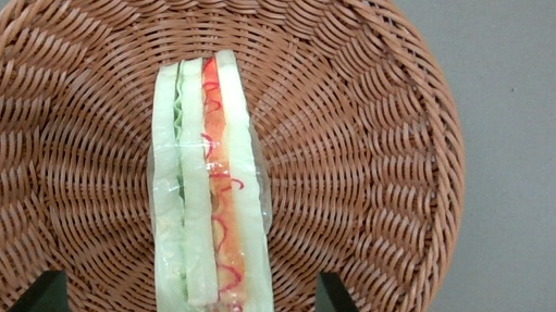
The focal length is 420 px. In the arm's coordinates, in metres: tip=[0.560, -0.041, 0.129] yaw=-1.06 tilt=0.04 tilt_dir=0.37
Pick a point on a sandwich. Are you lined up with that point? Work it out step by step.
Sandwich: at (206, 203)
Where the gripper would land: (195, 273)
Offset right in the image ≈ 0.005 m
Offset up in the image ≈ 0.023 m
Image right, in the arm's axes = (cos(yaw), sin(yaw)) = (cos(-1.06), sin(-1.06)) = (0.489, -0.872)
Image up, in the arm's axes = (-sin(yaw), cos(yaw)) = (0.872, 0.489)
Move = offset right * image right + offset up * image up = 0.005 * (0.489, -0.872) + 0.023 * (0.872, 0.489) = (0.023, 0.007) m
Goal = tip + move = (0.560, -0.041) + (0.023, 0.007) = (0.583, -0.034) m
Length of the move = sqrt(0.023^2 + 0.007^2) = 0.024 m
Lined up (within 0.02 m)? 0.024 >= 0.02, so no
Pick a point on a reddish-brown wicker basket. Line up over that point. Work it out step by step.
Reddish-brown wicker basket: at (16, 149)
Where the gripper would land: (195, 273)
Offset right in the image ≈ -0.116 m
Offset up in the image ≈ 0.036 m
Image right, in the arm's axes = (cos(yaw), sin(yaw)) = (cos(-1.06), sin(-1.06)) = (0.489, -0.872)
Image up, in the arm's axes = (-sin(yaw), cos(yaw)) = (0.872, 0.489)
Move = offset right * image right + offset up * image up = -0.116 * (0.489, -0.872) + 0.036 * (0.872, 0.489) = (-0.025, 0.119) m
Goal = tip + move = (0.560, -0.041) + (-0.025, 0.119) = (0.535, 0.078) m
Length of the move = sqrt((-0.025)^2 + 0.119^2) = 0.122 m
Lined up already (within 0.02 m)? 0.122 >= 0.02, so no
